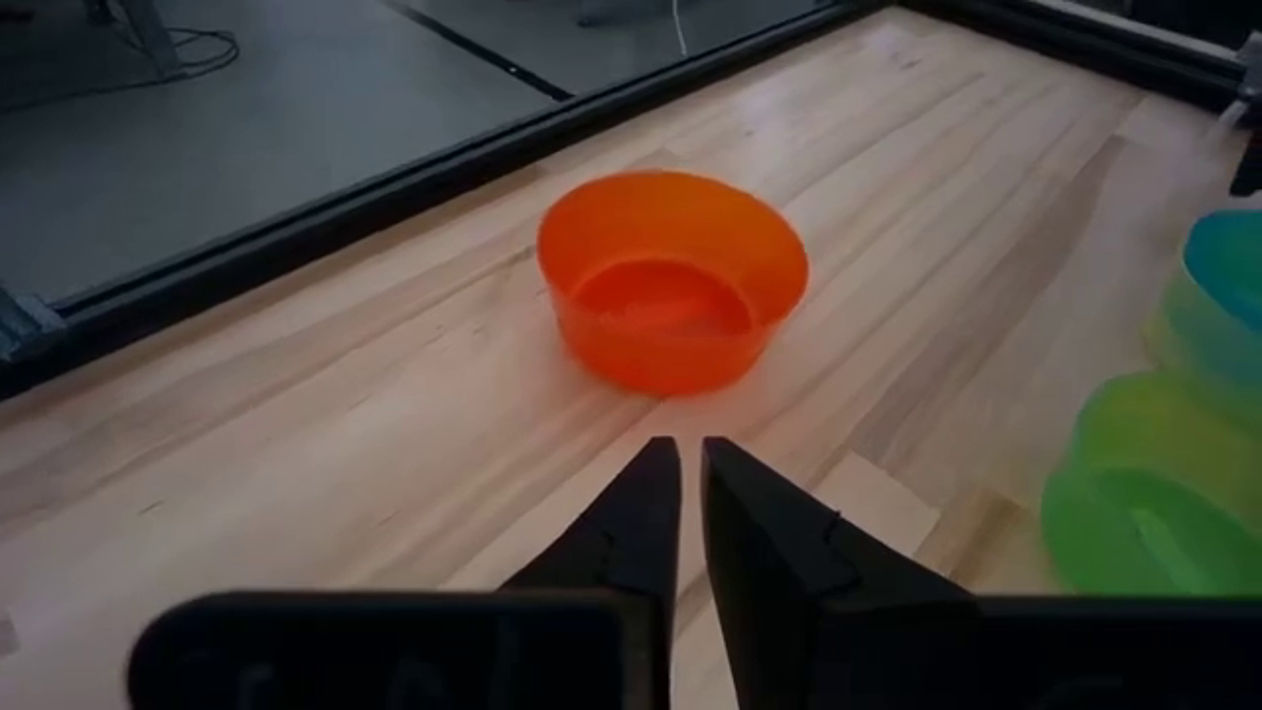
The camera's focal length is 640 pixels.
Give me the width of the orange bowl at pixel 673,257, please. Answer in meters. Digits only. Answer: 0.118
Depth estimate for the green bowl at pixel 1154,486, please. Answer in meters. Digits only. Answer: 0.259
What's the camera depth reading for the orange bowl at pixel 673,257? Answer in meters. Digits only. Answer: 0.338
